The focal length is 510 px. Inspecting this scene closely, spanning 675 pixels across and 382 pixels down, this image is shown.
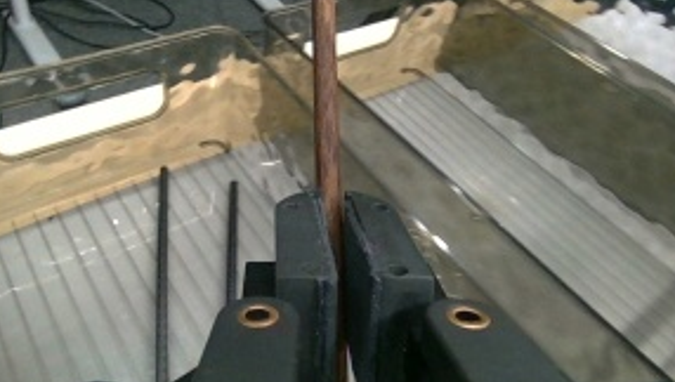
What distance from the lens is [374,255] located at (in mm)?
83

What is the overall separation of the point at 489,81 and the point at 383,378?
0.32 metres

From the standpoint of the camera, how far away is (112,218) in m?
0.25

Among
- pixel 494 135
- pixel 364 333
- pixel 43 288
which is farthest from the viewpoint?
pixel 494 135

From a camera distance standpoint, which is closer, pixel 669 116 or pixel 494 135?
pixel 669 116

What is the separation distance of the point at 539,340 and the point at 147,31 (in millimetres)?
1518

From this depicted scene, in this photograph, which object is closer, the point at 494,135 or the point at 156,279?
the point at 156,279

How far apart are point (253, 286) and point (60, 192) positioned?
200mm

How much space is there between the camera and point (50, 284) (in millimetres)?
217

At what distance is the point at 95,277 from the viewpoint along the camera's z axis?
0.736 ft

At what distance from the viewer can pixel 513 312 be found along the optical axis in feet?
0.67

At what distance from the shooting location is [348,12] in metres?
0.31

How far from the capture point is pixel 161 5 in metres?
1.58

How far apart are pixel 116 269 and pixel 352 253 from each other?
0.18 m

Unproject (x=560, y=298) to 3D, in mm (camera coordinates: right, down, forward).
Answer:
(77, 37, 185)

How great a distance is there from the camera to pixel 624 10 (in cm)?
44.3

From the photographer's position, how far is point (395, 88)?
375 millimetres

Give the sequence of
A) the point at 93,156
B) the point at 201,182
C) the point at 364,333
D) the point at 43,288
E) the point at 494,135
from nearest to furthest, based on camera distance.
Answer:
the point at 364,333
the point at 43,288
the point at 93,156
the point at 201,182
the point at 494,135

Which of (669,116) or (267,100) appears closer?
(267,100)

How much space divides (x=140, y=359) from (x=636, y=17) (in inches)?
17.67

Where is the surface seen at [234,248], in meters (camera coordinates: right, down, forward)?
(-0.051, 0.029, 0.250)

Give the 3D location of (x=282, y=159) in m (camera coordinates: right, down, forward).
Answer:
(-0.029, -0.016, 0.259)

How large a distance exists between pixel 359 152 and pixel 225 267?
85mm
